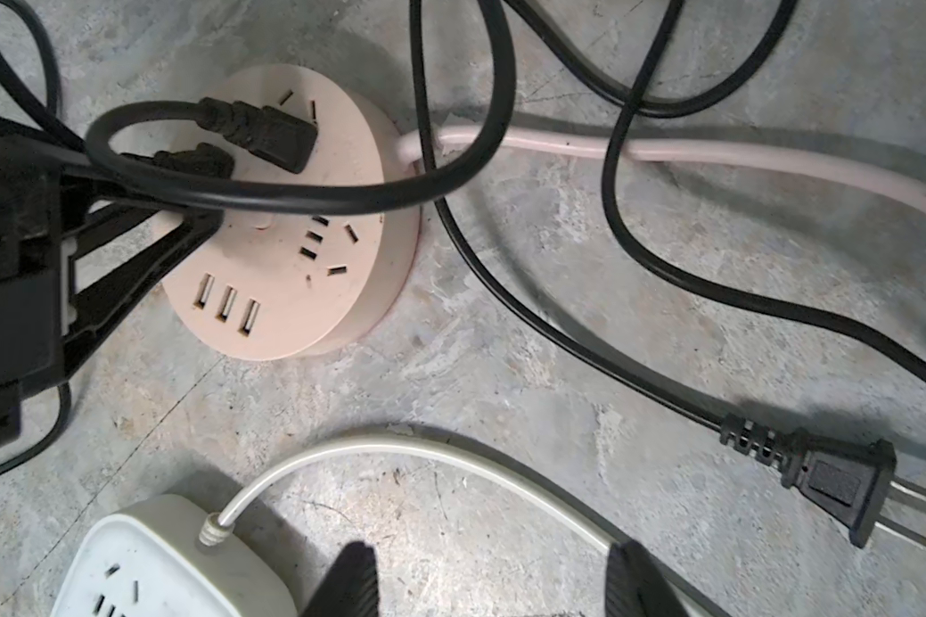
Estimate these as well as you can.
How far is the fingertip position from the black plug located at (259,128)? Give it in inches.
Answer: 6.6 inches
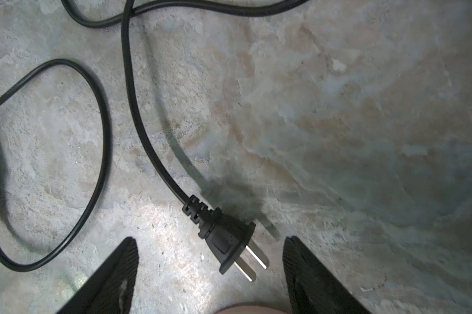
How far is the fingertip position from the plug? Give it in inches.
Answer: 0.9 inches
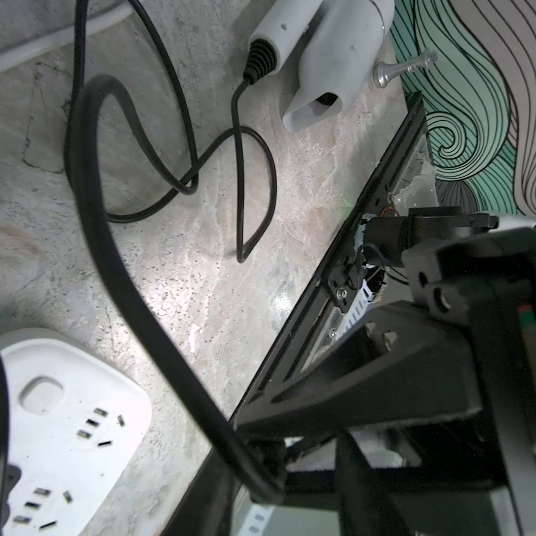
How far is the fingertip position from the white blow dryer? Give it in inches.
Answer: 11.1 inches
